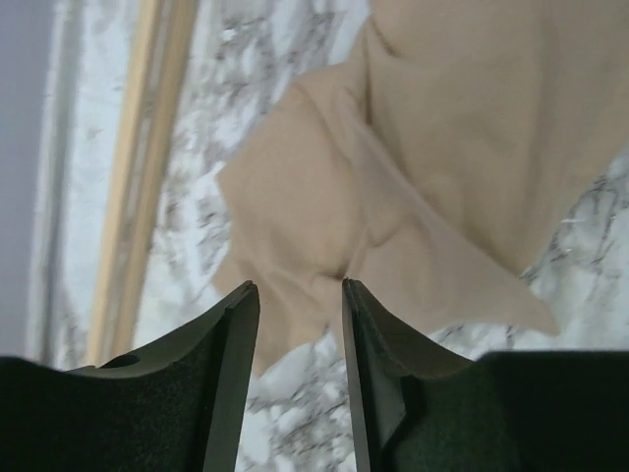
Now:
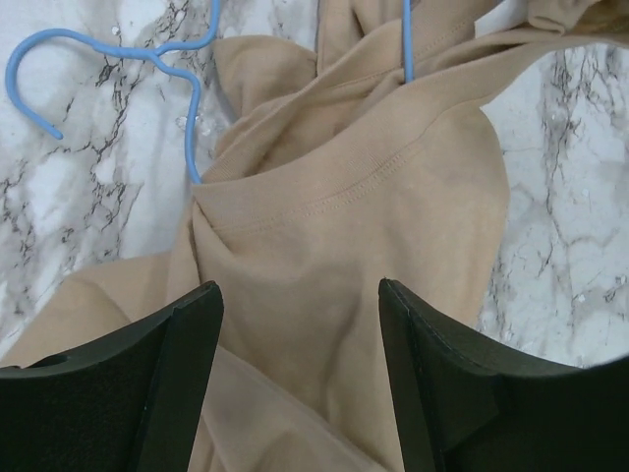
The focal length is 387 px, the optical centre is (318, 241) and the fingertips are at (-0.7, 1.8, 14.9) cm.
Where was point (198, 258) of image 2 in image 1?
[368, 64]
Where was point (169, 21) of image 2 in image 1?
out of view
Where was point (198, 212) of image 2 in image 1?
[370, 28]
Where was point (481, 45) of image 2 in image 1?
out of view
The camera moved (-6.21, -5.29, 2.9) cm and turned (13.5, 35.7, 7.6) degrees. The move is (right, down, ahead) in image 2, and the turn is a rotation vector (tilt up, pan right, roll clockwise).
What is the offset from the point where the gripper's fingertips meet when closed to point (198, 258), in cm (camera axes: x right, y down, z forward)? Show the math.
Same point in image 1: (368, 64)
Lens distortion: small
Without the rotation = (368, 64) rotated by (-13.5, -35.7, -7.6) degrees = (94, 163)
Disparity in x = 94 − 198 = -104 px
Pixels from centre = 94 − 318 = -224 px
Depth = (focal length × move right − pixels from centre × move ahead) / disparity = (387 × (-6.21) − (-224) × 2.9) / (-104) = (-2403.27 − (-649.6)) / (-104) = -1753.67 / (-104) = 16.9 cm
Right of the camera = (x − centre x) × depth / focal length = (198 − 318) × 16.9 / 387 = -5.2 cm
Down from the camera = (y − centre y) × depth / focal length = (258 − 241) × 16.9 / 387 = 0.7 cm
Offset = (right, down, depth) − fingertips = (-5.2, 0.7, 16.9) − (-0.7, 1.8, 14.9) = (-4.5, -1.1, 2.0) cm
Between the fingers? no
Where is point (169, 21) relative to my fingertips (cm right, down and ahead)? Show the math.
Same point in image 1: out of view, so can't triangulate
Depth by eye ≈ 21.6 cm
Right of the camera ≈ -8.4 cm
Down from the camera ≈ -12.5 cm
Offset = (right, down, depth) − fingertips = (-8.4, -12.5, 21.6) − (-0.7, 1.8, 14.9) = (-7.7, -14.3, 6.7) cm
Between the fingers? no
